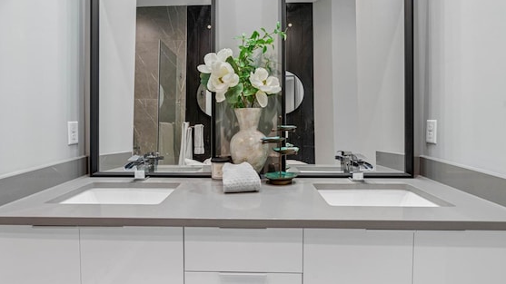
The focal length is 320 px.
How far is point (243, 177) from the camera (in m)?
1.189
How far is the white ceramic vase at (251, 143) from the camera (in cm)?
142.3
